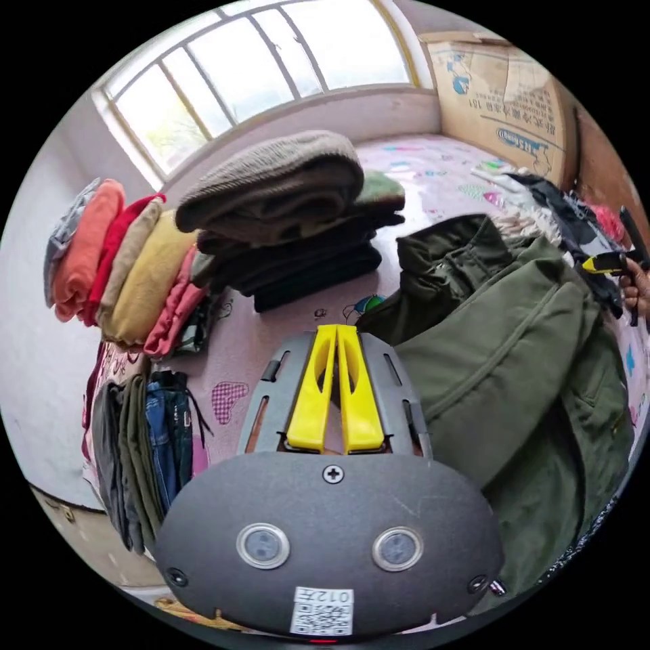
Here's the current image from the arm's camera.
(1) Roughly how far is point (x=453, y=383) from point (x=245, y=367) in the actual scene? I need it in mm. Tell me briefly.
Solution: A string stretched from point (x=453, y=383) to point (x=245, y=367) would measure 362 mm.
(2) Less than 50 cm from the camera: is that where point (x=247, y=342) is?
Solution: yes
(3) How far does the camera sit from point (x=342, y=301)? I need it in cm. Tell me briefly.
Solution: The depth of point (x=342, y=301) is 37.8 cm.
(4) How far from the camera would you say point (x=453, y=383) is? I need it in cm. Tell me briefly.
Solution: Point (x=453, y=383) lies at roughly 16.2 cm from the camera.
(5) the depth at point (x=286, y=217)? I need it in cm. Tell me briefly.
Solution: Looking through the camera, point (x=286, y=217) is about 22.3 cm away.
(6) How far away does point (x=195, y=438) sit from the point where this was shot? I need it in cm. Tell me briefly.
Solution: Looking through the camera, point (x=195, y=438) is about 32.0 cm away.
